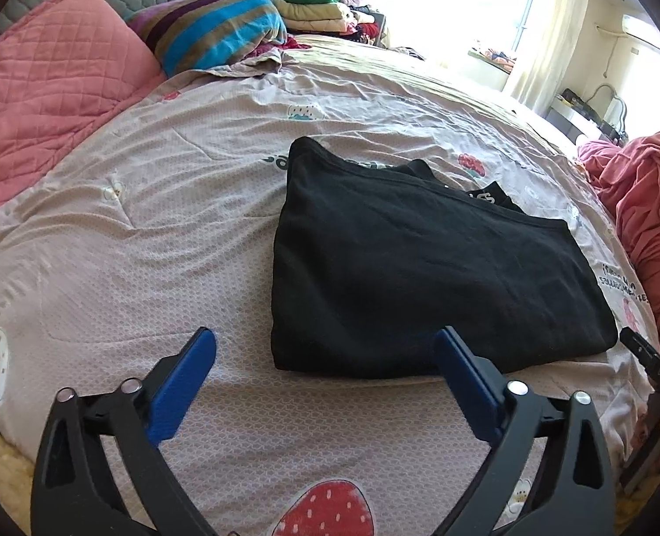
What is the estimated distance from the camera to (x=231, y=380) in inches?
5.50

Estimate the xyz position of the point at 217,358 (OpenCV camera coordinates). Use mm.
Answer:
(-67, 55, 147)

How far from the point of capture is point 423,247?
8.14 inches

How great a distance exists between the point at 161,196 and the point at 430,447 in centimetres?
30.7

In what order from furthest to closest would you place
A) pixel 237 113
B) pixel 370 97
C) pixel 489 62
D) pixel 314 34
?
pixel 489 62 → pixel 314 34 → pixel 370 97 → pixel 237 113

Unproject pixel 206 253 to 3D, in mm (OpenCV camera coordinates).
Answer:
(-97, -11, 198)

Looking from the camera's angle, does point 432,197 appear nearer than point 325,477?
No

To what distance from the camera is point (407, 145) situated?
1.223ft

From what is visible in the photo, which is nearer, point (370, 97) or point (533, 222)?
point (533, 222)

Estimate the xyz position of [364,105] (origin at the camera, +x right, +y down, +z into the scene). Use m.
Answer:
(0.067, -0.301, 0.437)

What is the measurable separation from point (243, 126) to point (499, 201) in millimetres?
374

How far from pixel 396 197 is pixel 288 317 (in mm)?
161

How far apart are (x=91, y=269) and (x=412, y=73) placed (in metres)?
1.160

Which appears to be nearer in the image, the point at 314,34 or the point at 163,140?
the point at 163,140

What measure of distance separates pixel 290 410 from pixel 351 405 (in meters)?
0.036

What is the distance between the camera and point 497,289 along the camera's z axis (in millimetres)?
197

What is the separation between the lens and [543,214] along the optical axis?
0.361m

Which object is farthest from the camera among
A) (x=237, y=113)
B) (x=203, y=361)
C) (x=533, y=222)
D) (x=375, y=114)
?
(x=375, y=114)

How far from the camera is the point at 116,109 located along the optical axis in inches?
13.32

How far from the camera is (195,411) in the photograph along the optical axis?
0.407 ft

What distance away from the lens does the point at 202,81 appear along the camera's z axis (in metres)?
0.416

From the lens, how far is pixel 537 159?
50.8cm

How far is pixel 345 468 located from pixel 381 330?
0.087 metres
